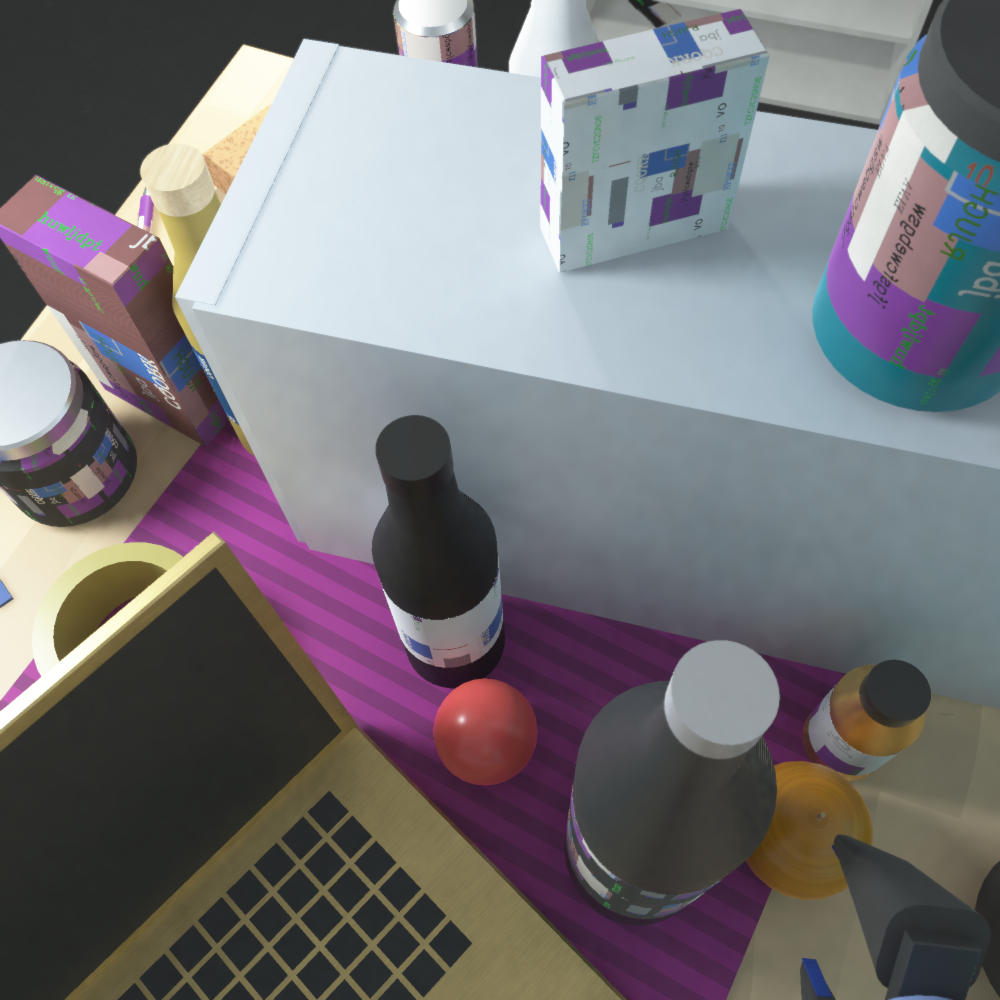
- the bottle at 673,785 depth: 33.4 centimeters
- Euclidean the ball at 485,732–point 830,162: 32.0 centimeters
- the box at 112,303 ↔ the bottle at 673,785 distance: 39.6 centimeters
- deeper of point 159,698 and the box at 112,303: the box at 112,303
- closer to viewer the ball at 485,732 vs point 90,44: the ball at 485,732
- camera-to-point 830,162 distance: 44.9 centimeters
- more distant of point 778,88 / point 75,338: point 778,88
